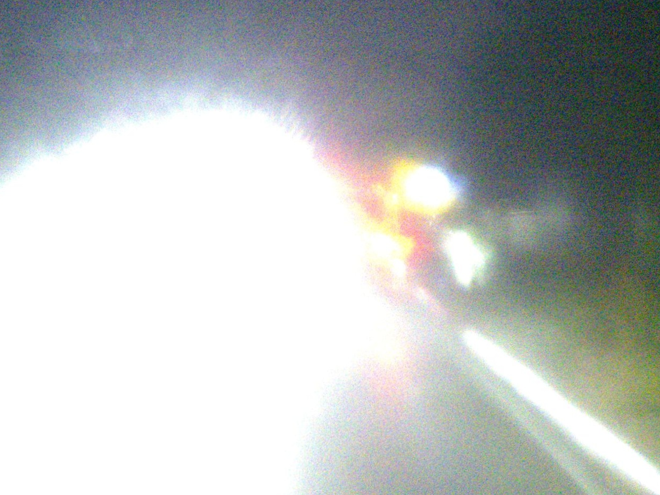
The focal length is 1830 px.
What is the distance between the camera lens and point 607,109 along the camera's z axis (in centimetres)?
2979

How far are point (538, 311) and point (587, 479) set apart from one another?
10228 millimetres

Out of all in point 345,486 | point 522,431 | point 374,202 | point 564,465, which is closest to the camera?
point 345,486

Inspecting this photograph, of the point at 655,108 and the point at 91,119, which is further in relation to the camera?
the point at 91,119

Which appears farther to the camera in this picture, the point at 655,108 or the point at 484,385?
the point at 655,108

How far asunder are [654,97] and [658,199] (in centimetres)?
202

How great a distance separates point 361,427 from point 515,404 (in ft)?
4.76

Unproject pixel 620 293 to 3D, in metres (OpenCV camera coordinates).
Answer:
(3.28, 0.52, 20.57)

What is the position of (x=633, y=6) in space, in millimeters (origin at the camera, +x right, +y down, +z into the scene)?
(4736, -3743, 28410)

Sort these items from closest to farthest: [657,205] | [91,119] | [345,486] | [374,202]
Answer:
[345,486], [374,202], [657,205], [91,119]

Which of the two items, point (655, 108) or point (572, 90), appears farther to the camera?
point (572, 90)

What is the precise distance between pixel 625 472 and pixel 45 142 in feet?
227

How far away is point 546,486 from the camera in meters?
10.1

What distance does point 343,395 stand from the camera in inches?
559

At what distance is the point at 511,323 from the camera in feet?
64.4

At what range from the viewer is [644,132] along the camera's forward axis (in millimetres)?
28578

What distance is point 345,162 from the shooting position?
86.8 ft

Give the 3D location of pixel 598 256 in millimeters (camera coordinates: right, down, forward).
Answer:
(5950, 187, 40381)

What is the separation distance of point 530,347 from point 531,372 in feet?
3.56

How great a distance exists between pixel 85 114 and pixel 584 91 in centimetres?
4999

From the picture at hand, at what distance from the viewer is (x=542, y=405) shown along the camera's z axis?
1303cm

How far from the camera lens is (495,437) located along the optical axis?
11.4m

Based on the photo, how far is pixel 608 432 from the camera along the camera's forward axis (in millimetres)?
11820
